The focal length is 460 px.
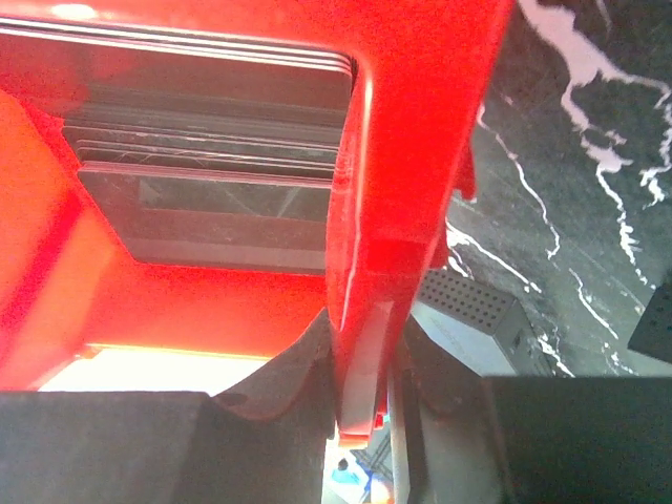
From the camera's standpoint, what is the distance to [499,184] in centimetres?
15.2

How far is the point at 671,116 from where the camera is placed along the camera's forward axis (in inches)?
3.49

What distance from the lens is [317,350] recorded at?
99mm

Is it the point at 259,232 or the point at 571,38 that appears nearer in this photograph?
the point at 571,38

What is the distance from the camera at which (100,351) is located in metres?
0.185

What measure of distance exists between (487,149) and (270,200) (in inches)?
3.00

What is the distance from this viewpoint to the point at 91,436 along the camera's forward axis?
33 millimetres

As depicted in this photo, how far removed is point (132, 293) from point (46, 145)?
0.066 meters

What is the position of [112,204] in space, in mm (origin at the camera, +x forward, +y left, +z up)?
(173, 82, 18)

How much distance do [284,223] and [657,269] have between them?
0.127m

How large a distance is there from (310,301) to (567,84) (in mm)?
124

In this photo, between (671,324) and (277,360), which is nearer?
(277,360)

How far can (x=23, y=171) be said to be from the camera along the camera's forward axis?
149 millimetres

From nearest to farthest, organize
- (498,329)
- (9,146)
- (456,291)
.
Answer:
(9,146) → (498,329) → (456,291)

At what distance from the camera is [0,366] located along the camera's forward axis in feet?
0.499

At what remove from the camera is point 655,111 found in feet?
0.296

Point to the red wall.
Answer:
(401,126)

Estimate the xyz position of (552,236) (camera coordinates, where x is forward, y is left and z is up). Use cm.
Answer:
(15.8, -7.8, 0.6)
